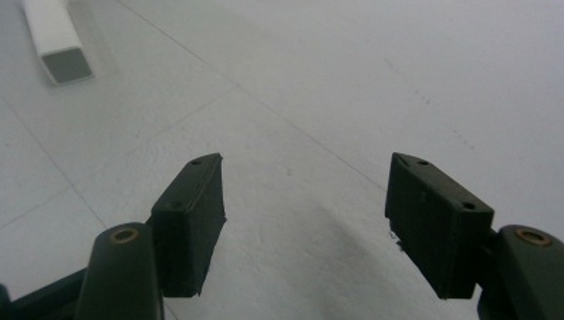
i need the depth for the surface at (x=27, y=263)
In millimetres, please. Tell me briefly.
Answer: That's 106 mm.
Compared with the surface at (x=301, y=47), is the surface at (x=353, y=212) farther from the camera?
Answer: no
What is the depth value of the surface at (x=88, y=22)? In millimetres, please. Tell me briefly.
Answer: Approximately 194 mm.
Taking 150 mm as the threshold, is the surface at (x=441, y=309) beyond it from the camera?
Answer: no
